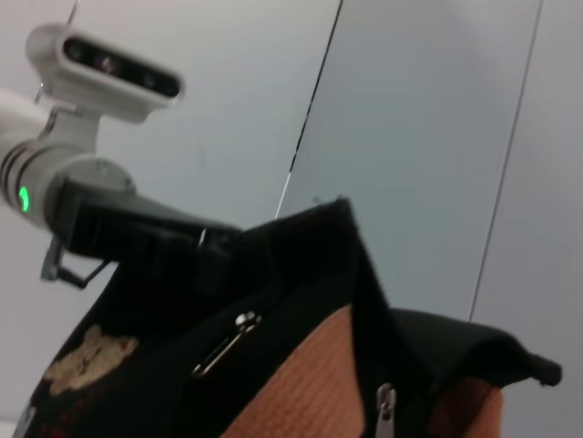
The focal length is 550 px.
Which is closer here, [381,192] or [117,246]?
[117,246]

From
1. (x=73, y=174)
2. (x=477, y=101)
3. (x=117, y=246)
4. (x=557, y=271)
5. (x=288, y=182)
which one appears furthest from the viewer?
(x=288, y=182)

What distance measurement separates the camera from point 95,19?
760 mm

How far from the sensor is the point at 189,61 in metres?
0.853

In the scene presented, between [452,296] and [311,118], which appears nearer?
[452,296]

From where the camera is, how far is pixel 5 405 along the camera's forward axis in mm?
710

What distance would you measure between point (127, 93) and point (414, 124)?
491 millimetres

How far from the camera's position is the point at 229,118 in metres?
0.902

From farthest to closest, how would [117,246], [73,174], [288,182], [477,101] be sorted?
1. [288,182]
2. [477,101]
3. [73,174]
4. [117,246]

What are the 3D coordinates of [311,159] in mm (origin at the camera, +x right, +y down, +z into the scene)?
(25, -106, 959)

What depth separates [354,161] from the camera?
2.874ft

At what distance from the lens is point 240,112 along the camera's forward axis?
916mm

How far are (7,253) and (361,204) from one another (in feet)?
1.589

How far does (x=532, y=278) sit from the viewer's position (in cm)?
60.7

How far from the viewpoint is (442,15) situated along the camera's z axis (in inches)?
32.79

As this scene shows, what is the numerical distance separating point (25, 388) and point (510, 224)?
25.38 inches

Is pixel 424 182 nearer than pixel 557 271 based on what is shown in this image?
No

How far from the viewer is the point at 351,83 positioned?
37.42 inches

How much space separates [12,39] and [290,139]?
1.489ft

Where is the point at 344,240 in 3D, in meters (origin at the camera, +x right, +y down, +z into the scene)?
(0.018, 0.008, 0.210)

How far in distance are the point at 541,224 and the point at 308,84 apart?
1.717ft

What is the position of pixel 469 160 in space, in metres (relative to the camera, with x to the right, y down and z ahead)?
(0.224, -0.078, 0.721)

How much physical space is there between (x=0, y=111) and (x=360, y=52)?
57.3 centimetres
